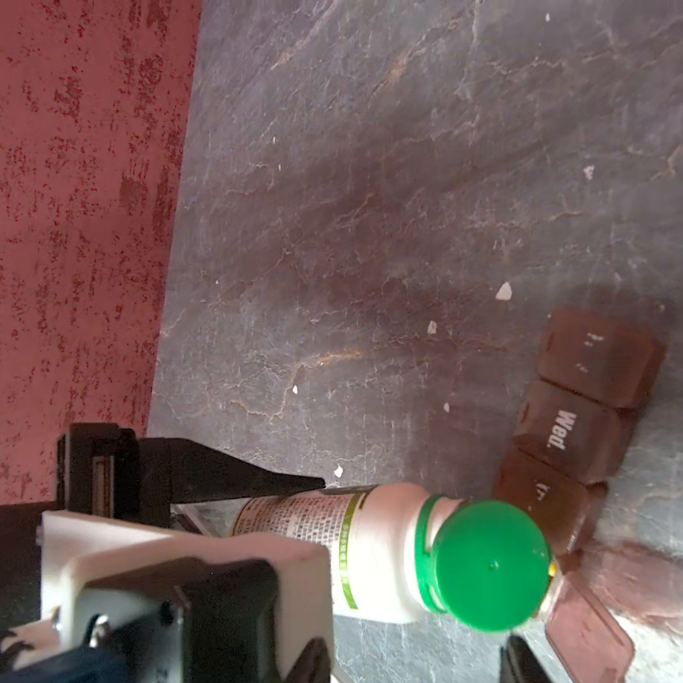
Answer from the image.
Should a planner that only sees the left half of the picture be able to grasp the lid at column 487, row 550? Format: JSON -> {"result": "no"}
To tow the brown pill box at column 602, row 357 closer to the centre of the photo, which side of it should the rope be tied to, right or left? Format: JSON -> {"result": "left"}
